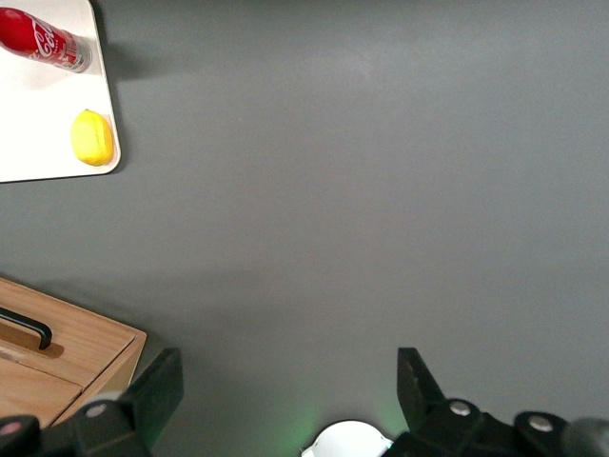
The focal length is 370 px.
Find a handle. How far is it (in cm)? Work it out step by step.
Location: (39, 327)
Edges: (9, 310), (50, 343)
Apparent span = sqrt((50 - 9)^2 + (343 - 310)^2) = 53 px
Actual span ≈ 7.2 cm
Depth = focal length * actual span / apparent span = 370 * 7.2 / 53 = 50.3 cm
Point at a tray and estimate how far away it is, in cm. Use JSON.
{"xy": [43, 97], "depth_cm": 57.0}
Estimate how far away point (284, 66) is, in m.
0.566
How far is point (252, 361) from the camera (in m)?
0.671
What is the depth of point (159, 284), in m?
0.637
